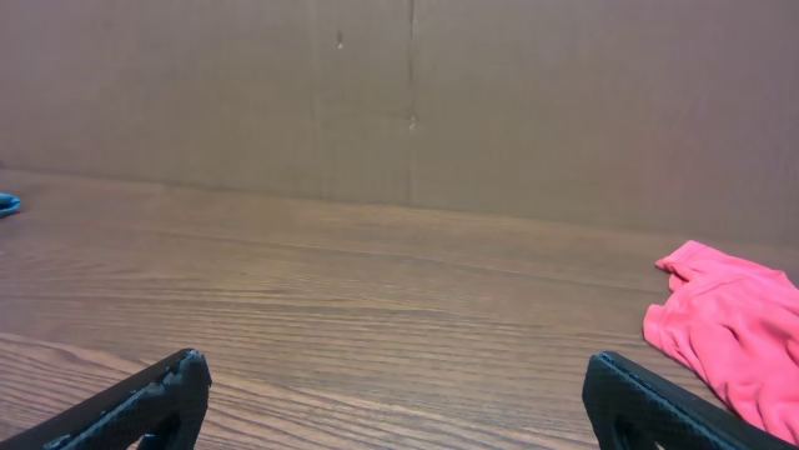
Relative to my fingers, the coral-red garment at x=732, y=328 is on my right.
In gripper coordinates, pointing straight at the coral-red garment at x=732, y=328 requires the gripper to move down.
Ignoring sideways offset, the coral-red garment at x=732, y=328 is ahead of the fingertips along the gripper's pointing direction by 0.22 meters.
